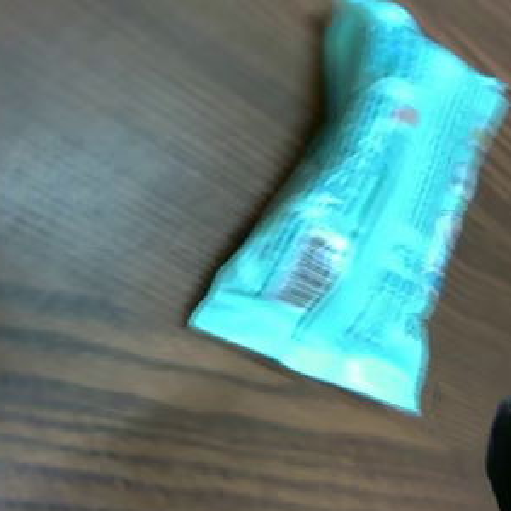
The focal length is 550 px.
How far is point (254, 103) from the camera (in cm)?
19.1
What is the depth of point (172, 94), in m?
0.178
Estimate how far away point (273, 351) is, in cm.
17.4
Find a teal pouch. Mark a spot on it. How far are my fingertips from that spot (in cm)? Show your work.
Where the fingertips would meet: at (217, 425), depth ~ 9.5 cm
Teal pouch: at (322, 293), depth ~ 17.0 cm
Ahead = object depth - fingertip depth = 17.0 - 9.5 = 7.5 cm
Right of the fingertips ~ 3.2 cm
Down from the fingertips ~ -1.3 cm
Total distance = sqrt(ahead**2 + right**2 + down**2) = sqrt(7.5**2 + 3.2**2 + (-1.3)**2) = 8.3 cm
